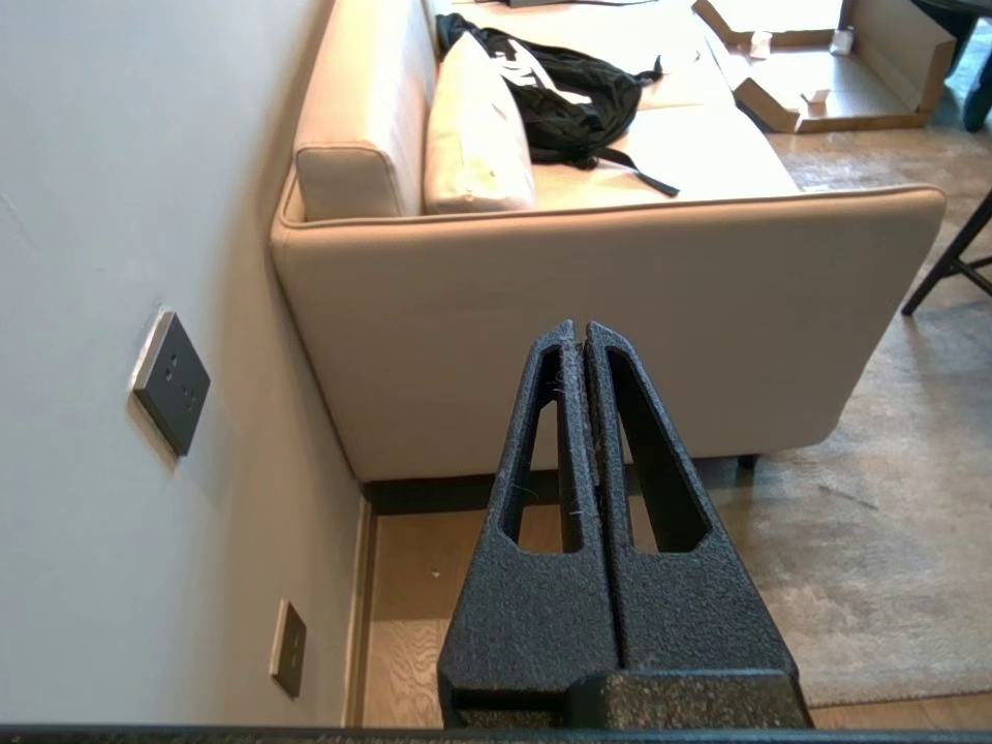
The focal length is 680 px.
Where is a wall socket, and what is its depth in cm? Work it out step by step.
Location: (289, 628)
Opposite edges: (283, 689), (293, 606)
Size in pixels = sqrt((293 - 283)^2 + (689 - 606)^2) = 84 px
Physical size ≈ 9.0 cm
Distance from the camera = focal length * physical size / size in pixels = 680 * 9.0 / 84 = 72.9 cm
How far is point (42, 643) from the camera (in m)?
0.362
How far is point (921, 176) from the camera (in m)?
2.026
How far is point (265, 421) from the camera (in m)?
0.746
